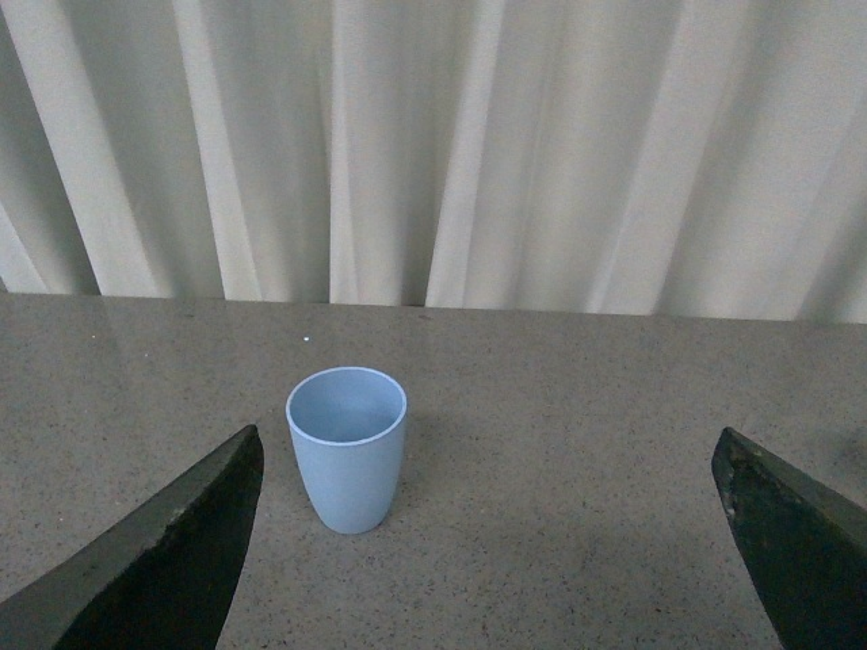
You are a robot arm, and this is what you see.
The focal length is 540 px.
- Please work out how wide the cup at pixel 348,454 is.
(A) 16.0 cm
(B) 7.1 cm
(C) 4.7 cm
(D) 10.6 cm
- B
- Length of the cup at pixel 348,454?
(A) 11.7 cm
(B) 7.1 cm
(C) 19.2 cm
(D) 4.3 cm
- A
